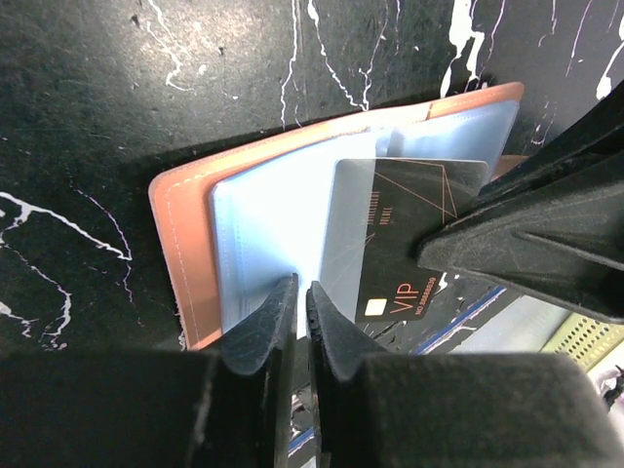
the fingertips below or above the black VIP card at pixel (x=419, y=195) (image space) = below
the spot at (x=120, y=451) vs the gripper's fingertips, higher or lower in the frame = lower
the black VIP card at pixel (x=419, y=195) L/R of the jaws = right
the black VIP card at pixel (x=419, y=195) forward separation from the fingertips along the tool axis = 2 centimeters
